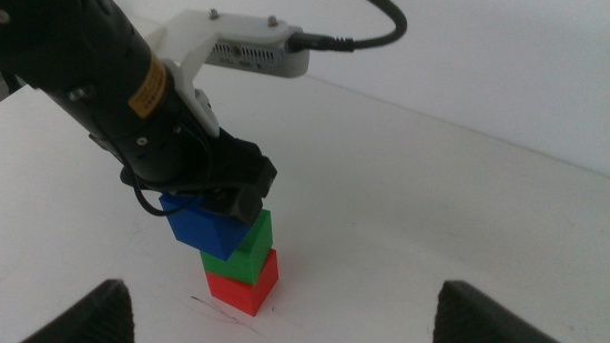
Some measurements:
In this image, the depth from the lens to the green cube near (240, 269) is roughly 17.0 inches.
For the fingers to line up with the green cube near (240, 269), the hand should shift 0.8 inches to the left.
